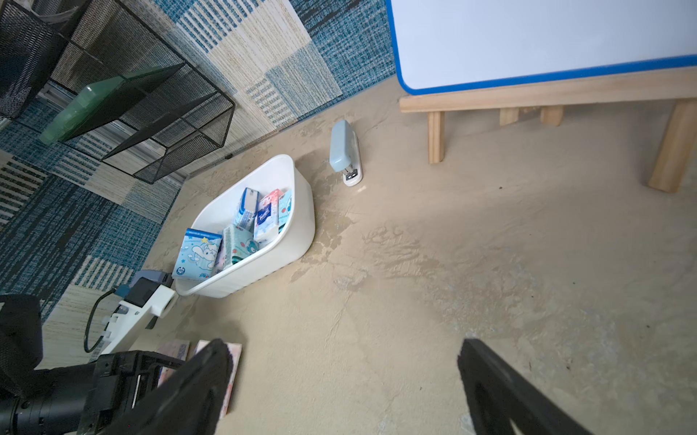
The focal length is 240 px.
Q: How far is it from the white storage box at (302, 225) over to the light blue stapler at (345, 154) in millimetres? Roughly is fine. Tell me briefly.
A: Best guess: 107 mm.
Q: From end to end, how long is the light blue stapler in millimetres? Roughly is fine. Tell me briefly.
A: 100 mm, roughly.
